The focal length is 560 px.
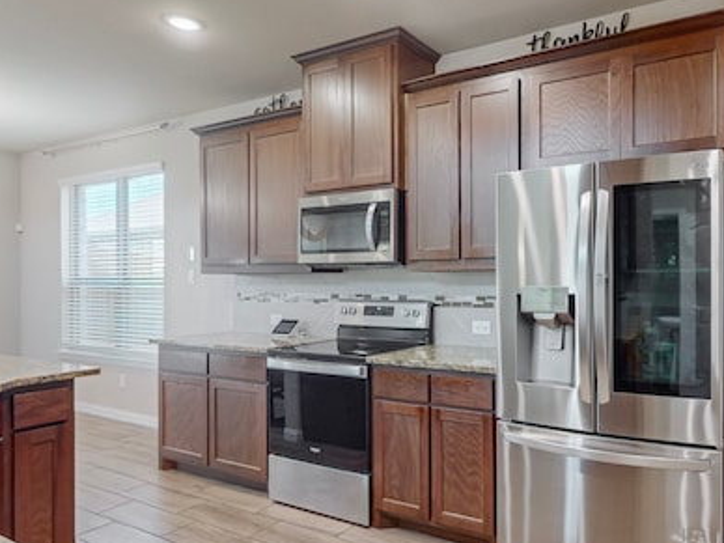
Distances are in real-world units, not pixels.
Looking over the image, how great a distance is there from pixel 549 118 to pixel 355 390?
5.70 ft

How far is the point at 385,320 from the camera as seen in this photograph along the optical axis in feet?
11.9

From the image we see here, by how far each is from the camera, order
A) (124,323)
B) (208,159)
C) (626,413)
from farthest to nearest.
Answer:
(124,323), (208,159), (626,413)

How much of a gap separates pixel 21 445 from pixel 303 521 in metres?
1.50

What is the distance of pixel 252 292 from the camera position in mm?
4443

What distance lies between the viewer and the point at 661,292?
2.13 m

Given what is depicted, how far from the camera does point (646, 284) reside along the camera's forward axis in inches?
84.9

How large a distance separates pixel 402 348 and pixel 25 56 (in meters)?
2.98

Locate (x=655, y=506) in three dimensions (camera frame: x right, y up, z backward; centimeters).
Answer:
(112, -90, -206)

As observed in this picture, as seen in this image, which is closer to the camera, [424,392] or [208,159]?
[424,392]

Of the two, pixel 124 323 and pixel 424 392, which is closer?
pixel 424 392

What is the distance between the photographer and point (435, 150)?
3.11 meters

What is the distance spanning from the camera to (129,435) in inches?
191

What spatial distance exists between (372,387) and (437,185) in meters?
1.17

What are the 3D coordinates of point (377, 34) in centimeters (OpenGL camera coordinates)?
(10, 136, -322)

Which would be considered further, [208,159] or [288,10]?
[208,159]

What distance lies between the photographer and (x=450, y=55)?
3.48 m

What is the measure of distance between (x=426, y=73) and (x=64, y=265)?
437 cm

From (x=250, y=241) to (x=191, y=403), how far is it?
1.18 metres

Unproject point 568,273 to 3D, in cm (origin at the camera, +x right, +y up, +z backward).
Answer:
(86, -1, -227)

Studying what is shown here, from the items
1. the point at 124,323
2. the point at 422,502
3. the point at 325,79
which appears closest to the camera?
the point at 422,502

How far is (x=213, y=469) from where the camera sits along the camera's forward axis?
12.1 feet

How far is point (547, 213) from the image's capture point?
2.34 meters
